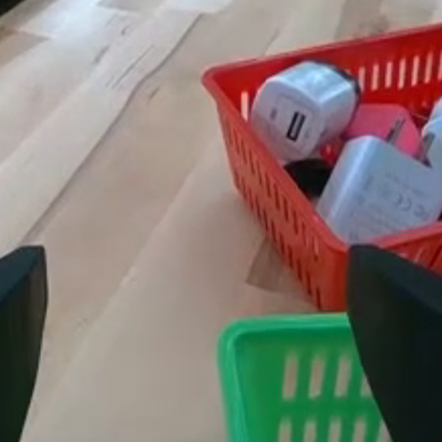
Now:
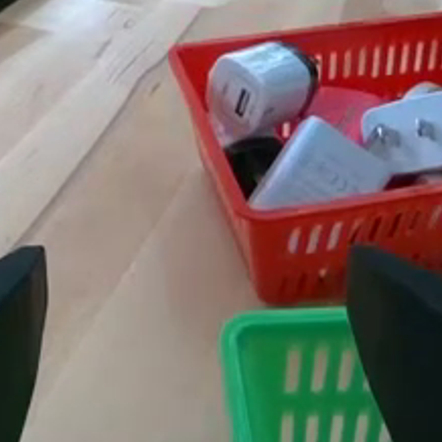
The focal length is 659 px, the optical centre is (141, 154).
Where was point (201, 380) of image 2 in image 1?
[200, 385]
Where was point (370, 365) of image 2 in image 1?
on the gripper
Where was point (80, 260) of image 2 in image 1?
[78, 266]
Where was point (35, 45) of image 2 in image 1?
[33, 51]
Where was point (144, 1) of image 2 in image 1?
[142, 7]
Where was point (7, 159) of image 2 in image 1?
[5, 165]
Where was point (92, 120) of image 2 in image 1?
[90, 126]
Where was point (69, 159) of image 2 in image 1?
[68, 164]
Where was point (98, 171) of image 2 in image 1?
[96, 177]
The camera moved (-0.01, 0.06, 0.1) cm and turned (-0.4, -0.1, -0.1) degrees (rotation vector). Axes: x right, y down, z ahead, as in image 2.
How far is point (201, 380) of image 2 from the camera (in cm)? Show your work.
In image 1: (200, 385)
Lens distortion: small
Corrected for the turn = (200, 385) rotated by (0.4, 0.1, 0.1) degrees = (201, 380)
Shift in x = 201 − 201 = 0 px, too small to triangulate
Estimated depth ≈ 22.2 cm
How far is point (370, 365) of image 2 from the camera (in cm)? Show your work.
In image 1: it moves with the camera, so can't triangulate
Estimated depth ≈ 9.7 cm
